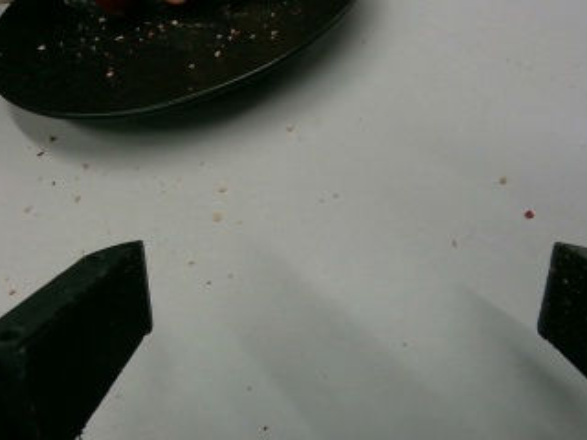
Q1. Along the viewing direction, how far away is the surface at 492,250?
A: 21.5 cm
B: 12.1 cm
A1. B

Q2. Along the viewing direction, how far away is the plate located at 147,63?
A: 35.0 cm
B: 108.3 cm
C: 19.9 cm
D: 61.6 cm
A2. C

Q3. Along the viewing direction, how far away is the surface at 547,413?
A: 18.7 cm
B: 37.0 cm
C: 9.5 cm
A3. C

